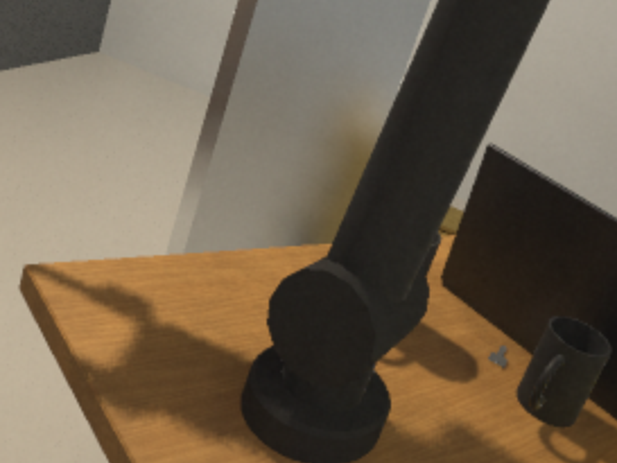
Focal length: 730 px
distance between the spot at pixel (x=518, y=220) and the mug located at (x=563, y=371): 0.192 meters.
the mug located at (x=563, y=371) distance from viewpoint: 0.705 meters.
proximity winner the spot at pixel (x=518, y=220) vs the spot at pixel (x=44, y=425): The spot at pixel (x=518, y=220).
the spot at pixel (x=319, y=412) depth (from camera): 0.607 meters.
closer one (the laptop located at (x=588, y=278), the spot at pixel (x=249, y=53)): The laptop located at (x=588, y=278).
